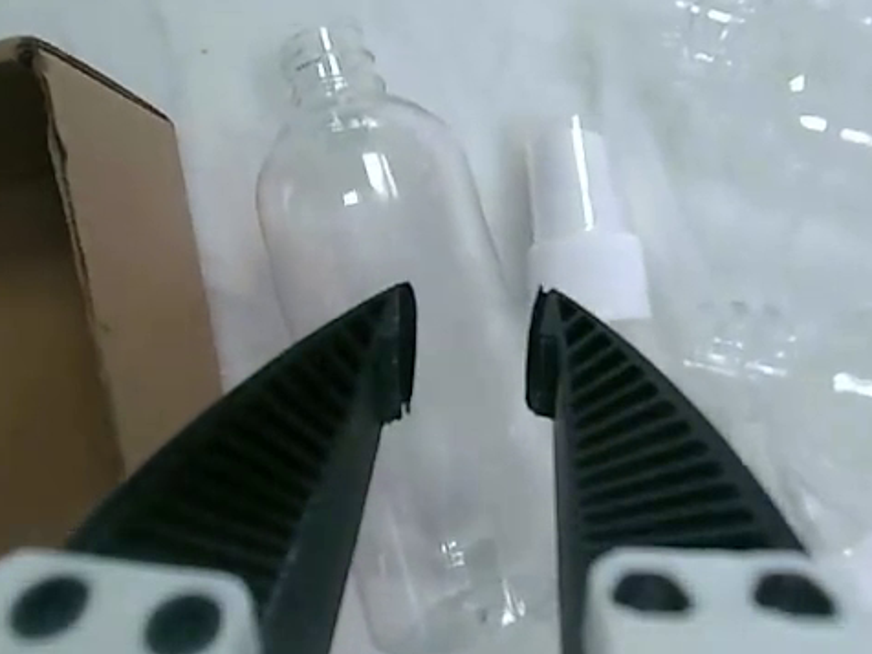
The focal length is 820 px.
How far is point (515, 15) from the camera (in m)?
0.183
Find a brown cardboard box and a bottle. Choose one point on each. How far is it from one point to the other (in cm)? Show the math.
Brown cardboard box: at (39, 354), depth ≈ 18.3 cm
Bottle: at (369, 204), depth ≈ 17.9 cm
Difference in the image plane ≈ 8.0 cm
Depth difference = 18.3 - 17.9 = 0.4 cm
Distance = sqrt(difference in the image plane^2 + depth difference^2) = sqrt(8.0^2 + 0.4^2) = 8.0 cm
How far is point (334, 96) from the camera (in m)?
0.184
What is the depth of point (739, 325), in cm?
16.5
